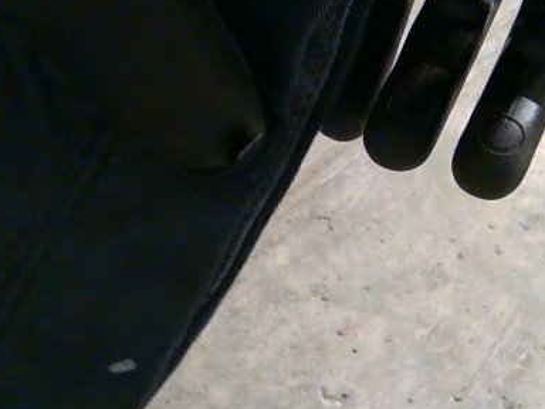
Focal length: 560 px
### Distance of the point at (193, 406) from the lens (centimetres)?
about 50.9 centimetres

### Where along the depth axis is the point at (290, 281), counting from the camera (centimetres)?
about 56.4 centimetres

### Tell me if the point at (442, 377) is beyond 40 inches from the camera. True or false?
false

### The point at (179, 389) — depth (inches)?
about 20.3 inches

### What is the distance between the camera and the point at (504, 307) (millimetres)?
about 556 millimetres

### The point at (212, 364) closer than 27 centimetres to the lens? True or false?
false

